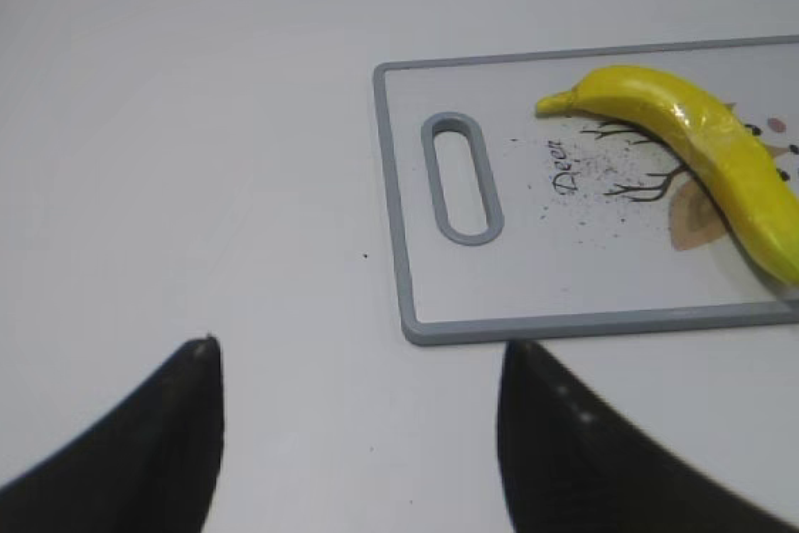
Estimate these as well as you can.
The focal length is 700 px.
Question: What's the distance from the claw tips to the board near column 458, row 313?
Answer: Distance is 10.2in.

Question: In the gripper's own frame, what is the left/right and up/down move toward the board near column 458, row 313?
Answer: Shift 2.2in right and 4.4in down.

